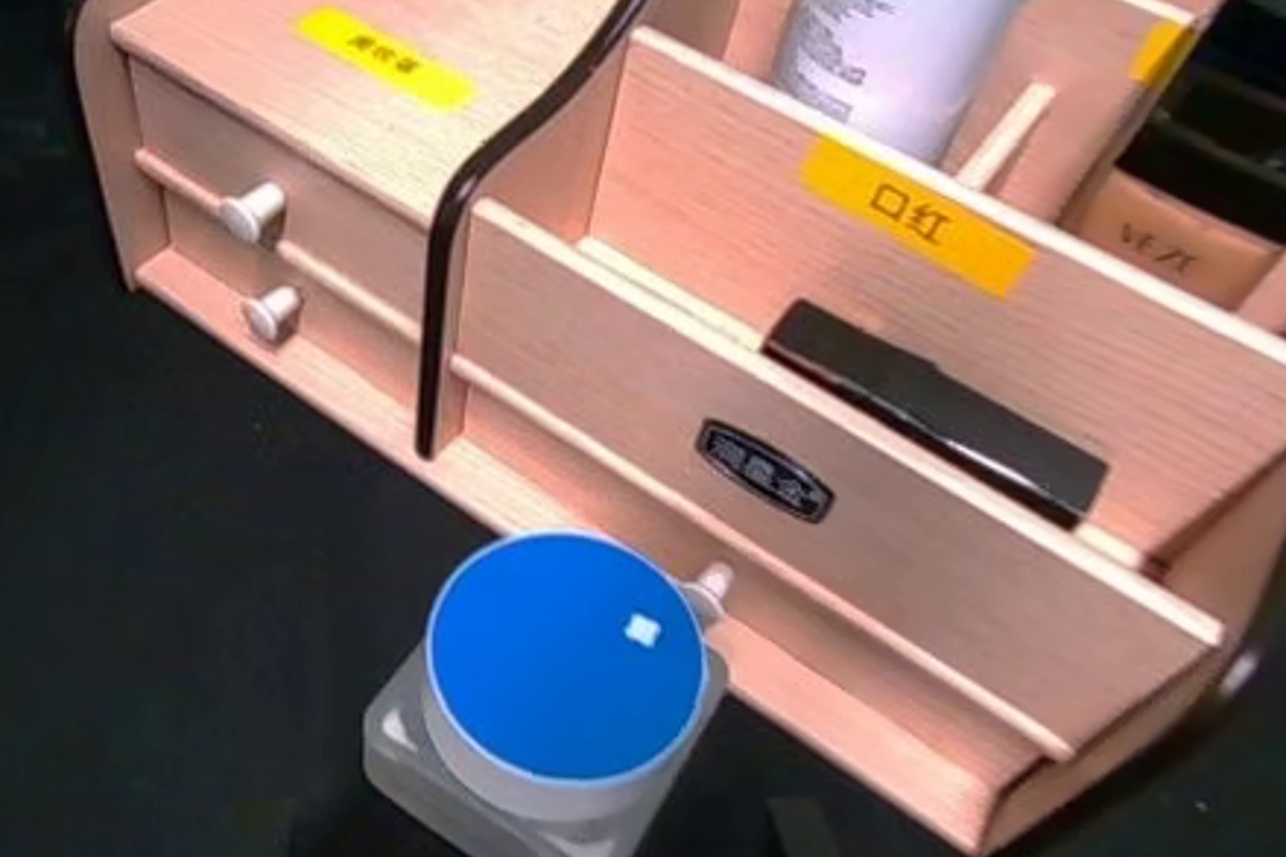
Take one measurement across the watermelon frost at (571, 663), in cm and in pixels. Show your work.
Real size ≈ 7.0 cm
Edge pixels: (461, 849), (638, 553)
Size in pixels = sqrt((638 - 461)^2 + (849 - 553)^2) = 345 px
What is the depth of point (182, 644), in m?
0.271
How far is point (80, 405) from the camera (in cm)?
30.9
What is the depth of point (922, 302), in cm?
25.0
